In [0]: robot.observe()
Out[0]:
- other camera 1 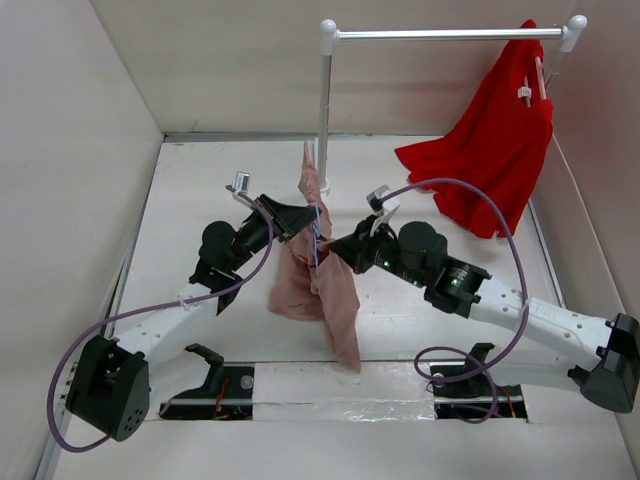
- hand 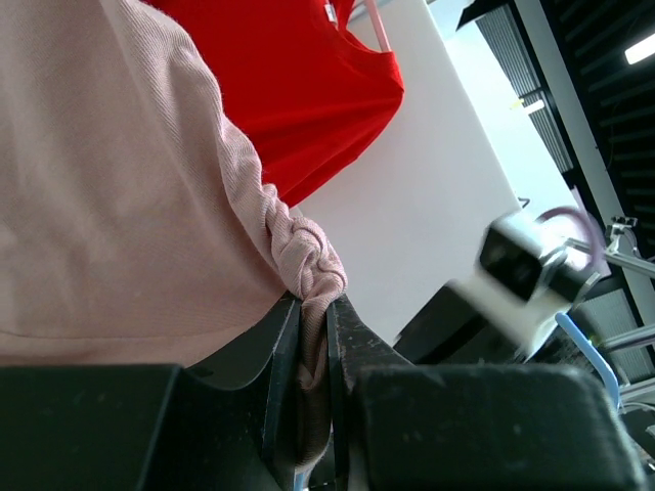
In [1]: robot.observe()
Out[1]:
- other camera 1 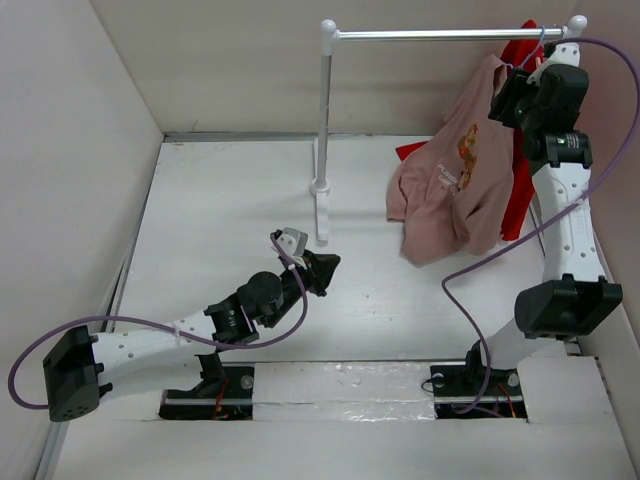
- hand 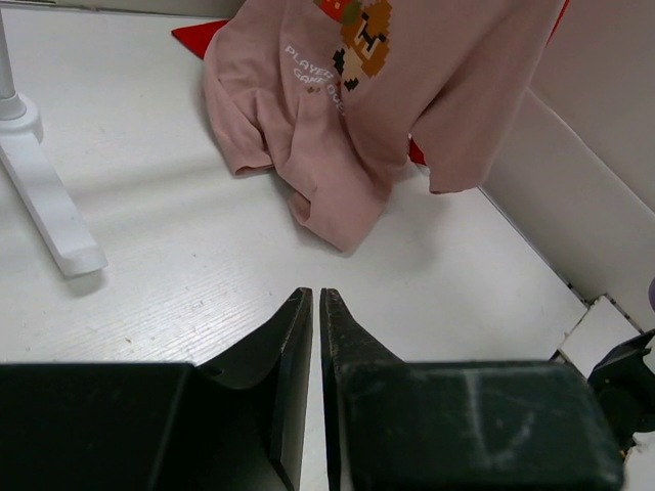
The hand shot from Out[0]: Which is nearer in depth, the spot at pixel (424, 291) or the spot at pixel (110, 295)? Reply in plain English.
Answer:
From the camera's viewpoint, the closer of the spot at pixel (424, 291) and the spot at pixel (110, 295) is the spot at pixel (110, 295).
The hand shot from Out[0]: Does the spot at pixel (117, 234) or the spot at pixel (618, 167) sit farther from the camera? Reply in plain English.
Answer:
Of the spot at pixel (117, 234) and the spot at pixel (618, 167), the one farther from the camera is the spot at pixel (618, 167).
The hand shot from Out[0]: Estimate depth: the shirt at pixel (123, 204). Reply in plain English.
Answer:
Seen from the camera, the shirt at pixel (123, 204) lies at a depth of 15.9 centimetres.
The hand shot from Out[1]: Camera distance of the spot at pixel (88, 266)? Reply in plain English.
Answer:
The range from the camera to the spot at pixel (88, 266) is 32.1 centimetres.
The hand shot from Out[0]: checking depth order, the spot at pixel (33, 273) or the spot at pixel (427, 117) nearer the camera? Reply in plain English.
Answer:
Between the spot at pixel (33, 273) and the spot at pixel (427, 117), the one closer to the camera is the spot at pixel (33, 273).
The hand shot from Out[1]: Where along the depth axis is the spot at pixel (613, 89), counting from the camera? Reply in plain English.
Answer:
The image puts the spot at pixel (613, 89) at a depth of 55.3 centimetres.
